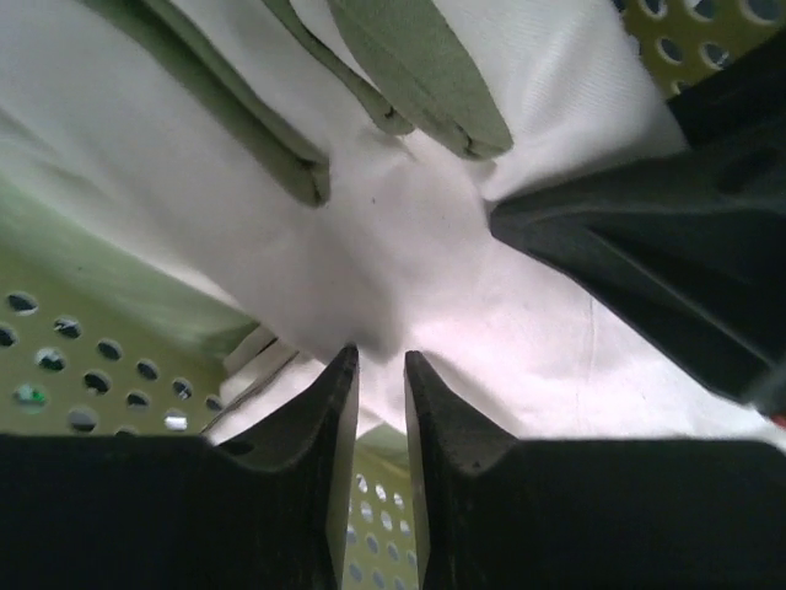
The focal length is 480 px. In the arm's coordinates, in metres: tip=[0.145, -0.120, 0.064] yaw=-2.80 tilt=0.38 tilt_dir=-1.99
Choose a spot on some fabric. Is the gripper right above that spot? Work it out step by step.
Fabric: at (402, 42)
Where the gripper would land: (376, 348)
Error right in the image ≈ 0.003 m
Error up in the image ≈ 0.088 m
Image right, in the arm's axes = (cos(yaw), sin(yaw)) = (cos(-2.80), sin(-2.80)) = (-0.942, -0.335)
Image up, in the arm's axes = (-sin(yaw), cos(yaw)) = (0.335, -0.942)
Move = error right × image right + error up × image up = 0.003 × (-0.942, -0.335) + 0.088 × (0.335, -0.942) = (0.027, -0.084) m
Target = tip + move = (0.145, -0.120) + (0.027, -0.084) = (0.172, -0.204) m
Distance to move = √(0.027² + (-0.084)²) = 0.088 m
Lined up (within 0.02 m)? 0.088 ≥ 0.02, so no
